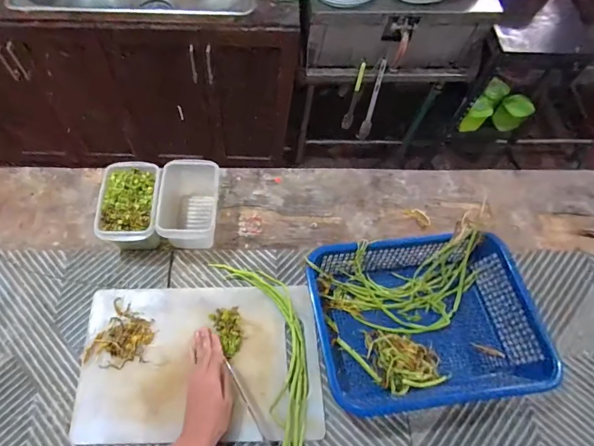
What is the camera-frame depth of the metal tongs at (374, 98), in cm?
131.5
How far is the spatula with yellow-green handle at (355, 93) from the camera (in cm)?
132.0
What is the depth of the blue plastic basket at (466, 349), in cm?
60.0
